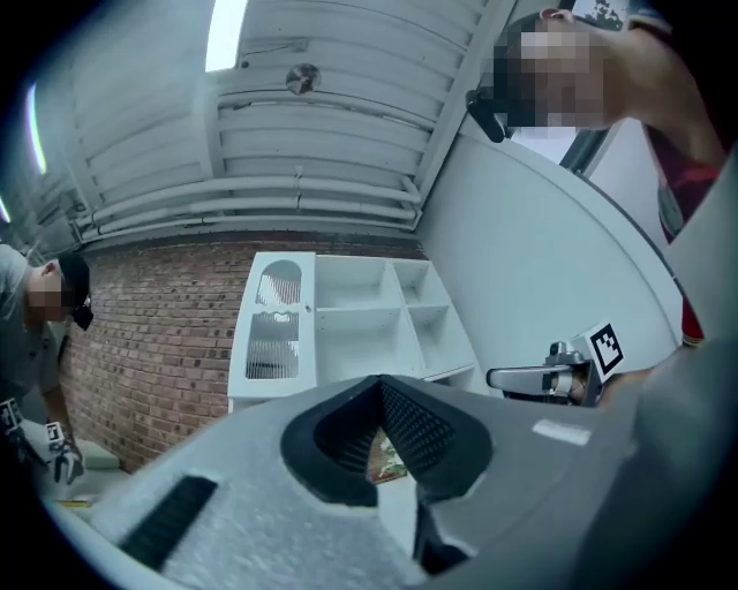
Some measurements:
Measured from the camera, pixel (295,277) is 30.5 in away.
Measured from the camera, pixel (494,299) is 37.5 in away.
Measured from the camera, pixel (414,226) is 60.6 in away.
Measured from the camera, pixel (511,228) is 31.9 in away.
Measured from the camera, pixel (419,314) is 35.1 in away.
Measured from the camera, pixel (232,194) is 48.6 in away.
